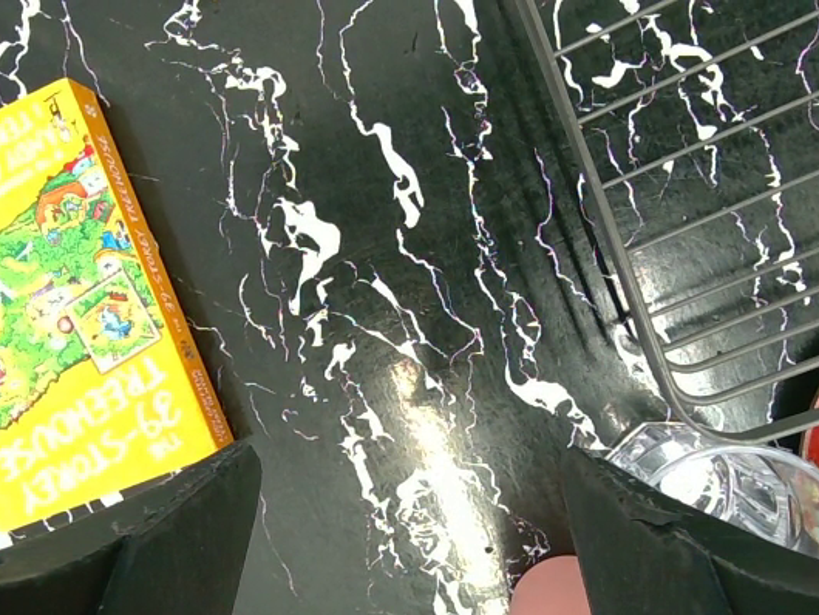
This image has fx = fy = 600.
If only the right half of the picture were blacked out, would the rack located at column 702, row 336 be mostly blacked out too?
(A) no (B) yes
B

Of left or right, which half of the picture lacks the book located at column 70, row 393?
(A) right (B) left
A

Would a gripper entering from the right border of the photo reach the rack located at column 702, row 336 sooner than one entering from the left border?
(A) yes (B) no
A

